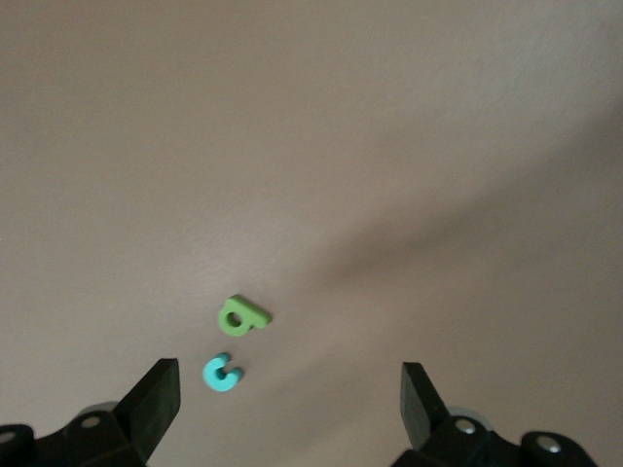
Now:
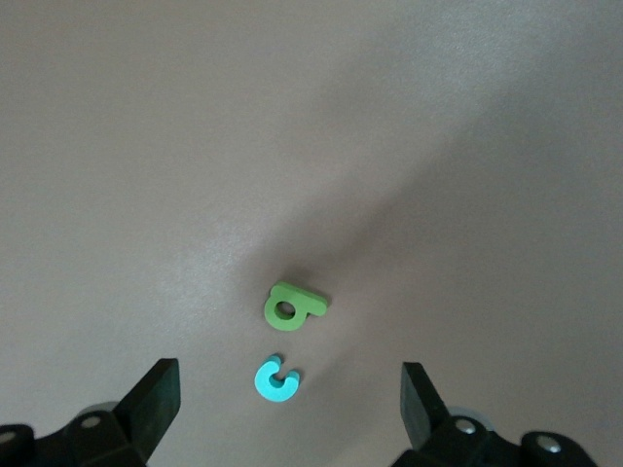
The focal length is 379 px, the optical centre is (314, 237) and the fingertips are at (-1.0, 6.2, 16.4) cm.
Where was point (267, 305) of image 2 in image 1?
[220, 313]
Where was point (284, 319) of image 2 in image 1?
[233, 327]
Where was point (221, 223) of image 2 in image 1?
[197, 242]
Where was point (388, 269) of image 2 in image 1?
[332, 291]
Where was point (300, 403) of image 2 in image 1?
[240, 393]
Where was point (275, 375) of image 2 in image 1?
[221, 369]
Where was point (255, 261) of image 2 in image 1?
[218, 276]
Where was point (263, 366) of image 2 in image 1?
[211, 361]
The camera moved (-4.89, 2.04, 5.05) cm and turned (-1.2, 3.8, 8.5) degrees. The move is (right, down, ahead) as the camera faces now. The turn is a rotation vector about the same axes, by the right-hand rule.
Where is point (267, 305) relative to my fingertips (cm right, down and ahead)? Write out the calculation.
Match in image 1: (220, 313)
Lens distortion: small
With the camera's turn undone = (220, 313) rotated by (1.2, -3.8, -8.5) degrees = (205, 321)
Shift in x = 205 - 267 = -62 px
Pixels from centre = 205 - 314 = -109 px
Depth = (focal length * move right - pixels from centre * move ahead) / shift = (379 * (-4.89) - (-109) * 5.05) / (-62) = (-1853.31 - (-550.45)) / (-62) = -1302.86 / (-62) = 21.0 cm
Right of the camera = (x - centre x) * depth / focal length = (267 - 314) * 21.0 / 379 = -2.6 cm
Down from the camera = (y - centre y) * depth / focal length = (305 - 237) * 21.0 / 379 = 3.8 cm
Offset = (right, down, depth) - fingertips = (-2.6, 3.8, 21.0) - (-1.0, 6.2, 16.4) = (-1.6, -2.4, 4.6) cm
Between the fingers? no
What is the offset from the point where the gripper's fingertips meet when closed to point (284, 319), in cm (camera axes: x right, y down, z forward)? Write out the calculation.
Match in image 1: (233, 327)
Lens distortion: small
With the camera's turn undone = (233, 327) rotated by (1.2, -3.8, -8.5) degrees = (221, 333)
Shift in x = 221 - 284 = -63 px
Pixels from centre = 221 - 314 = -93 px
Depth = (focal length * move right - pixels from centre * move ahead) / shift = (379 * (-4.89) - (-93) * 5.05) / (-63) = (-1853.31 - (-469.65)) / (-63) = -1383.66 / (-63) = 22.0 cm
Right of the camera = (x - centre x) * depth / focal length = (284 - 314) * 22.0 / 379 = -1.7 cm
Down from the camera = (y - centre y) * depth / focal length = (319 - 237) * 22.0 / 379 = 4.8 cm
Offset = (right, down, depth) - fingertips = (-1.7, 4.8, 22.0) - (-1.0, 6.2, 16.4) = (-0.7, -1.4, 5.6) cm
Between the fingers? no
